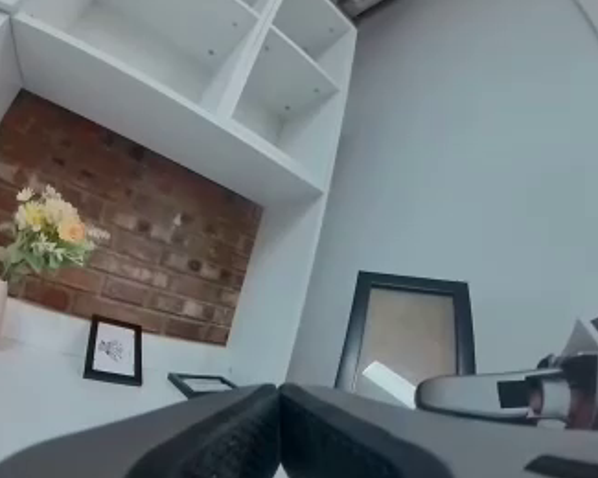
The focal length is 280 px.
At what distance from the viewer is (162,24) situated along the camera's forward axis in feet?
1.83

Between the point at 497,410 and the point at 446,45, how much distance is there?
4.109ft

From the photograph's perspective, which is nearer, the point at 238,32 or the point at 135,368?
the point at 135,368

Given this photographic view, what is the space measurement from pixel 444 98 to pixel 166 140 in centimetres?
89.2

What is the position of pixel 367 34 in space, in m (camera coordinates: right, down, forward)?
(0.396, -1.137, 1.336)

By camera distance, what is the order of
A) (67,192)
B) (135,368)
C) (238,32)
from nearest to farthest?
(135,368) → (67,192) → (238,32)

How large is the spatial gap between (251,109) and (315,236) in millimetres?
459

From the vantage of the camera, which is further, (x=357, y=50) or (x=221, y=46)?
(x=357, y=50)

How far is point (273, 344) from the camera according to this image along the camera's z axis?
1.910 feet

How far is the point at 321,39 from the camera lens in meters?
0.84

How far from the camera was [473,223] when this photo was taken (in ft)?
2.21

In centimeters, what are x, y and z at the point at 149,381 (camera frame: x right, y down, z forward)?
(-29.9, 29.2, 47.9)

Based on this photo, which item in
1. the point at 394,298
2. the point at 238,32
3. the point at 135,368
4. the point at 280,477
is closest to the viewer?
the point at 394,298

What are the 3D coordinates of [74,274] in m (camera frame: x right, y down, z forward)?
(-0.515, 0.082, 0.521)

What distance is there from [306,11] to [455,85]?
55.5cm

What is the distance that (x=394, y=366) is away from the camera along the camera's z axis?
0.21 metres

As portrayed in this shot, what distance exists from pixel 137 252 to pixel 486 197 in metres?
0.91

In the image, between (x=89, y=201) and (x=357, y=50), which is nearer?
(x=89, y=201)

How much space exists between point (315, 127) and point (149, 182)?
1.532 ft

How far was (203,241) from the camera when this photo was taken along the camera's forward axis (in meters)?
0.76

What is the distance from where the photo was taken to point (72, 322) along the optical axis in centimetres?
44.6

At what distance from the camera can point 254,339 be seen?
24.98 inches

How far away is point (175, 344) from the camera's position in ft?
1.96
